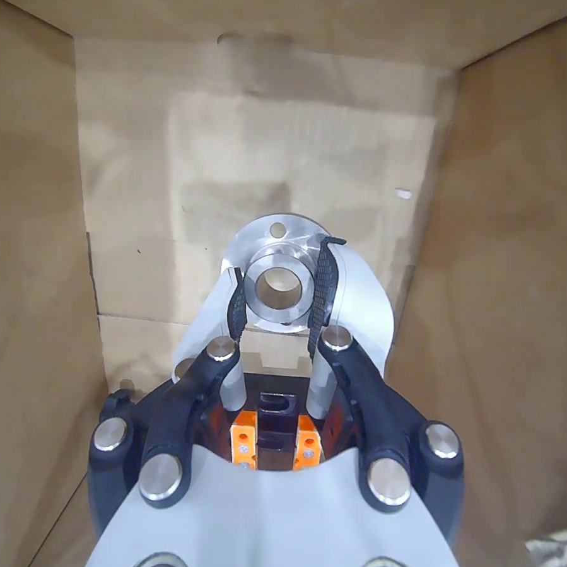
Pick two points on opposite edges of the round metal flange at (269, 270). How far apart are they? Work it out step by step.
Actual size ≈ 4.9 cm
Endpoints: (257, 327), (282, 214)
Apparent size = √((282 − 257)² + (327 − 214)²) = 116 px
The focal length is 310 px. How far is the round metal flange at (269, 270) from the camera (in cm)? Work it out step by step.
Depth = focal length × actual size / apparent size = 310 × 4.9 / 116 = 13.1 cm
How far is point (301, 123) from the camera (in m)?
0.175
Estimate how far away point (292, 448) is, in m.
0.232
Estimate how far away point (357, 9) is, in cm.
10.7
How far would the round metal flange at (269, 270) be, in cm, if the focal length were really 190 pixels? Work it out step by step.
Depth = focal length × actual size / apparent size = 190 × 4.9 / 116 = 8.0 cm
